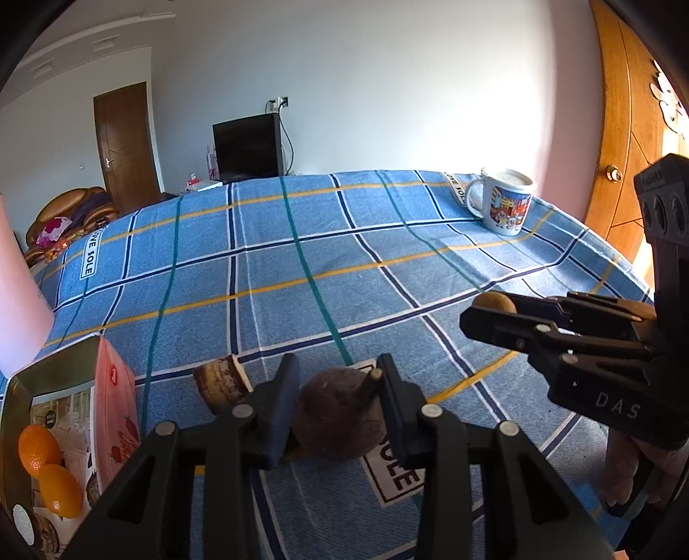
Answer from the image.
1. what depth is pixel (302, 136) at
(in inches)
54.6in.
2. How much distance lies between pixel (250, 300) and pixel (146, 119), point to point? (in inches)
176.3in.
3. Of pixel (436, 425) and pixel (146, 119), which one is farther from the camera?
Pixel (146, 119).
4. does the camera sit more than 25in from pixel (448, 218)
No.
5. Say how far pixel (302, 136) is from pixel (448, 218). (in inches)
53.8in.
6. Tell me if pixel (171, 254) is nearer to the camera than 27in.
Yes.
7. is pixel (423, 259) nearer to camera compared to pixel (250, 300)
No.
